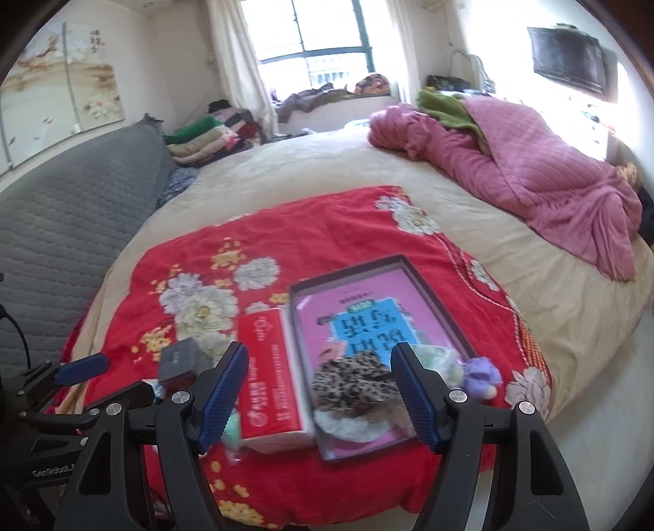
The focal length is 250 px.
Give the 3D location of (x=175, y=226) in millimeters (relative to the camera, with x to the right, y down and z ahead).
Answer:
(-576, -208, 861)

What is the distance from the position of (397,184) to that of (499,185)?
340mm

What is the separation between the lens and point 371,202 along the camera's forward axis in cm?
67.4

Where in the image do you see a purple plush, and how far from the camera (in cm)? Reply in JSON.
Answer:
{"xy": [482, 374], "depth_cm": 23.8}

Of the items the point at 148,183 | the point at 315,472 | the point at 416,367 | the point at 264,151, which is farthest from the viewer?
the point at 264,151

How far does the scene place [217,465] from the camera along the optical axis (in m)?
0.252

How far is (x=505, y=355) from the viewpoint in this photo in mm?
294

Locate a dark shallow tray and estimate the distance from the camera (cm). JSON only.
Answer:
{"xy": [426, 296], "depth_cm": 39.9}

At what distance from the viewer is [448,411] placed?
0.070 metres

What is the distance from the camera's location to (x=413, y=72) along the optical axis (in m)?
2.036

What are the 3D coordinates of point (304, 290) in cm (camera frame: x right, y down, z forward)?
(-3.2, 1.9, 45.8)

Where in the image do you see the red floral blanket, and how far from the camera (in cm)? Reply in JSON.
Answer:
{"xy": [319, 229], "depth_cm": 62.9}

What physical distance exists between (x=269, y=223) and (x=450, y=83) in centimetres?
314.9

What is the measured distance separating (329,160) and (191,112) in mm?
2126

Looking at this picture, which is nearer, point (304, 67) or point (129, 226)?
point (129, 226)

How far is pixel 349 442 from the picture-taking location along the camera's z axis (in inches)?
10.10

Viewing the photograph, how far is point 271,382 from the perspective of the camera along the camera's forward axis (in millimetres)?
265

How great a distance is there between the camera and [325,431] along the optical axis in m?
0.250

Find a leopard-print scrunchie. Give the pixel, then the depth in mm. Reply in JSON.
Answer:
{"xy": [352, 380], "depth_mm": 271}

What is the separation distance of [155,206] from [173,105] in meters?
1.797

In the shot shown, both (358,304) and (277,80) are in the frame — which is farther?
(277,80)
